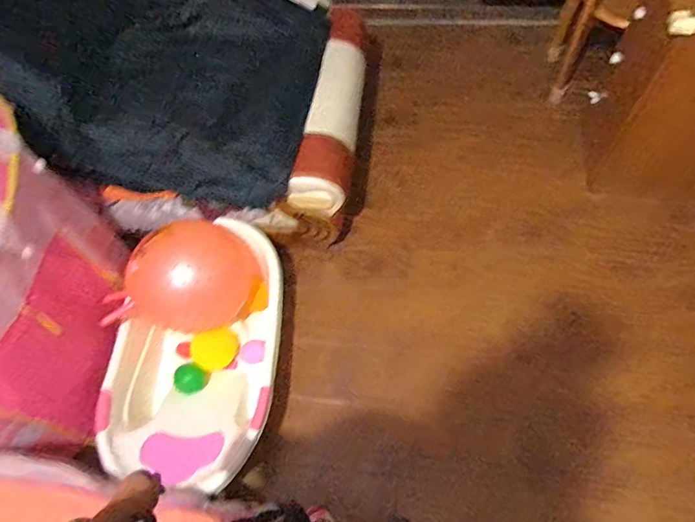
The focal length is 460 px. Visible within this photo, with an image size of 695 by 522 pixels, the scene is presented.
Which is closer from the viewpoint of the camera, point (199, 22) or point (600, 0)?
point (199, 22)

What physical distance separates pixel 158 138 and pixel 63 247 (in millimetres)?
464

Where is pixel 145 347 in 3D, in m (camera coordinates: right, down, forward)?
(-0.642, 0.275, 1.452)

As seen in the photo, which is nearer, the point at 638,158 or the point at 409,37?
the point at 638,158

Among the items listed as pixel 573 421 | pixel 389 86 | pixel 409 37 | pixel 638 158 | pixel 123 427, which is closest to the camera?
pixel 123 427

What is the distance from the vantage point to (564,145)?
2.103m

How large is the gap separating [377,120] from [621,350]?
1.341 m

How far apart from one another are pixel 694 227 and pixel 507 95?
994 millimetres

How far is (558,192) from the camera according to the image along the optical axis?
207.7 cm

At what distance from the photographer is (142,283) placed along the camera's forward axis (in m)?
1.411

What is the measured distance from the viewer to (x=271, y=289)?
5.460ft

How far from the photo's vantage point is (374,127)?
2.102m

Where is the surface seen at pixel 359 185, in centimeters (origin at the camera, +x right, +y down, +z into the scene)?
(5.3, -33.5, 202.8)

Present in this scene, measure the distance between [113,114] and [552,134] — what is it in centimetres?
183.4

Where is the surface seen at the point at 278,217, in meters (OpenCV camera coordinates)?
(-0.253, -0.158, 1.674)

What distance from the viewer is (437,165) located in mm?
2010

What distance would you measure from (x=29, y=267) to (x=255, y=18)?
1017 millimetres

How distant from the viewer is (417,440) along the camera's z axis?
1543mm

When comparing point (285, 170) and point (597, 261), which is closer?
point (285, 170)

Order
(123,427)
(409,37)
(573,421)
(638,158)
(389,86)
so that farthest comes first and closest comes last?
(409,37) → (389,86) → (638,158) → (573,421) → (123,427)

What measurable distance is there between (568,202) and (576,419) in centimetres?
95.8

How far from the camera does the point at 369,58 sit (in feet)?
7.373

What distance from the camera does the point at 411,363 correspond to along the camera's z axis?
1632 millimetres
